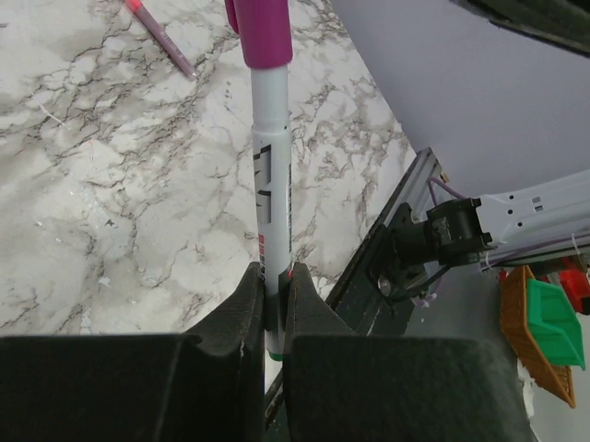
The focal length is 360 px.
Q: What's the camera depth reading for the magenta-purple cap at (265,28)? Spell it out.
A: three inches
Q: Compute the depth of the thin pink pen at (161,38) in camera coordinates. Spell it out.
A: fourteen inches
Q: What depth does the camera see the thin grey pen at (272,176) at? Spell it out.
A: four inches
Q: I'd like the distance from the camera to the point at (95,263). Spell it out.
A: eleven inches
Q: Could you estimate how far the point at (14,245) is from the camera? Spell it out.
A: nine inches
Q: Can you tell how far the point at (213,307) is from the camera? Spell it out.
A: thirteen inches
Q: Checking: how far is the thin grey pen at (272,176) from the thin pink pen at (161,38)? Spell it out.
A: fourteen inches
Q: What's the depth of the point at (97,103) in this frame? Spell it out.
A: twelve inches
